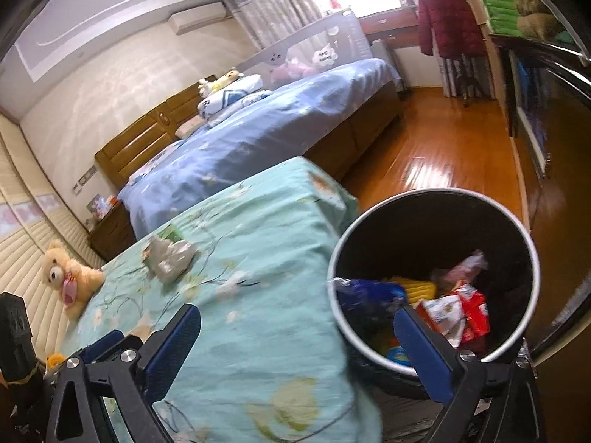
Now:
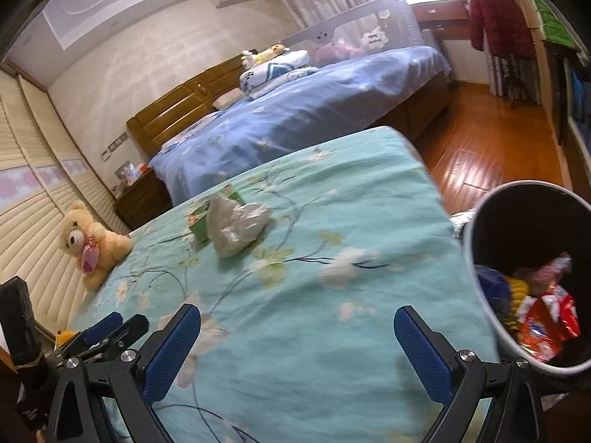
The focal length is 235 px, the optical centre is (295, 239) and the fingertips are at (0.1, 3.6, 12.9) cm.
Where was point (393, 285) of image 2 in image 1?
[261, 297]
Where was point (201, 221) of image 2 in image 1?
[149, 256]
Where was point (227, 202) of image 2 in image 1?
[162, 242]
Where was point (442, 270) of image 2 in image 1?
[296, 285]
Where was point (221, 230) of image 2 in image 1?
[158, 264]
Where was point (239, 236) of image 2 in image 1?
[172, 267]
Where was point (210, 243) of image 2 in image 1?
[156, 273]
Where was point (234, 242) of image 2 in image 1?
[169, 271]
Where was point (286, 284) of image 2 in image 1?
[197, 301]
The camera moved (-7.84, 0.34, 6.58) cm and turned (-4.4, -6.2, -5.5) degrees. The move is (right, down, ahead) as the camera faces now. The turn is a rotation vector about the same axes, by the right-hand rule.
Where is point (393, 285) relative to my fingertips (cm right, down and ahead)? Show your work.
Match in image 1: (261, 297)
Lens distortion: too large to triangulate
Depth: about 14.5 cm
Right of the camera: about 6.5 cm
Down from the camera: about 3.0 cm
Offset = (right, down, depth) - fingertips = (6.5, 3.0, 14.5) - (0.1, 3.6, 12.9) = (6.4, -0.6, 1.6) cm
Is that point where the fingertips would close? no
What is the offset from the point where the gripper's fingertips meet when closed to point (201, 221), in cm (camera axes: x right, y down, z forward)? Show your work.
Match in image 1: (149, 256)
Lens distortion: too large to triangulate
Depth: about 29.5 cm
Right of the camera: about -12.6 cm
Down from the camera: about -2.5 cm
Offset = (right, down, depth) - fingertips = (-12.6, -2.5, 29.5) - (0.1, 3.6, 12.9) = (-12.7, -6.1, 16.6) cm
Is that point where the fingertips would close? no
